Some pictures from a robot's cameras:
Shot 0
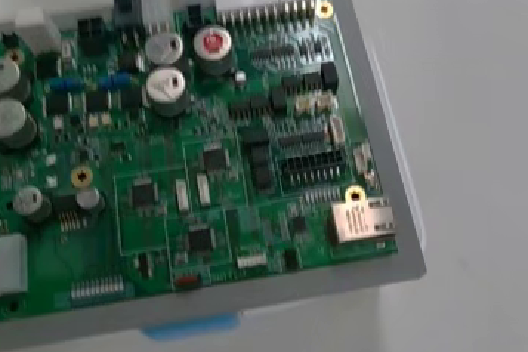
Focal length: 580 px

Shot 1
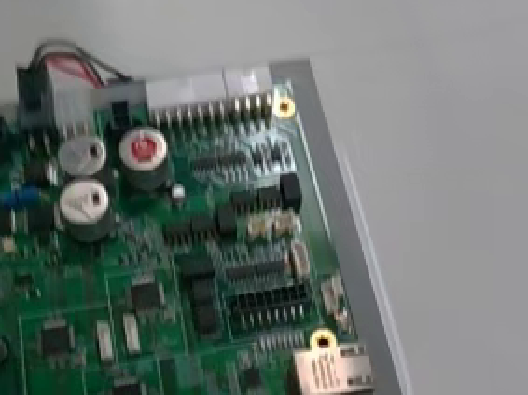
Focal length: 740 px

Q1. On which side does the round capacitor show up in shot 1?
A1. Left.

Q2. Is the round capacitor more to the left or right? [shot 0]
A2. Left.

